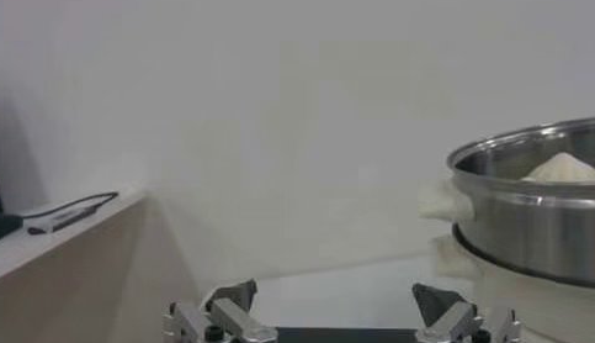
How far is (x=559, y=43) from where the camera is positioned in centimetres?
59.7

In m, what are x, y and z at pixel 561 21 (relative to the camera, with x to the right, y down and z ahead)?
(0.396, -0.224, 0.591)

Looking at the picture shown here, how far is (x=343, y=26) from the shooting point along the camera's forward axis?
25.09 inches

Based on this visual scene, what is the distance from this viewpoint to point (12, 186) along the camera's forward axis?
0.752 m

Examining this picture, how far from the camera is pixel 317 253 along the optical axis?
71.2 cm

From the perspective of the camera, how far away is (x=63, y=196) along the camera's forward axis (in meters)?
0.742

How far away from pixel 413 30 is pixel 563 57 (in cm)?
23.3

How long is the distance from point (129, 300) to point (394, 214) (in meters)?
0.519

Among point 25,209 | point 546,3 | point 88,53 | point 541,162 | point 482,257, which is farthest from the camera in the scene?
point 25,209

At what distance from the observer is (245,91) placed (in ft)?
2.212

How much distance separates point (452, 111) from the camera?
63.9cm

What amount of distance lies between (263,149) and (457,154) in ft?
1.154

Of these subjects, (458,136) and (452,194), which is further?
(458,136)

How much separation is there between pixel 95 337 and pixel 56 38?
0.548 metres

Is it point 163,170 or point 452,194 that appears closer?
point 452,194

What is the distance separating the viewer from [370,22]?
2.069 ft

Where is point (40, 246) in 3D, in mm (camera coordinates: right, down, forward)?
(-292, 85, 471)

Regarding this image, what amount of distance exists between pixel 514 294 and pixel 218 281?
0.550 m

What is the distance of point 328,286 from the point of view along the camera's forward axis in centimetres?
64.1

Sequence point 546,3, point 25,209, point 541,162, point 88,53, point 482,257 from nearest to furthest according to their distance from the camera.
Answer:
point 482,257 < point 541,162 < point 546,3 < point 88,53 < point 25,209

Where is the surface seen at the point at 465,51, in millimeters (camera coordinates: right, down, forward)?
(260, -185, 619)

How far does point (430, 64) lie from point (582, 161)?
10.46 inches
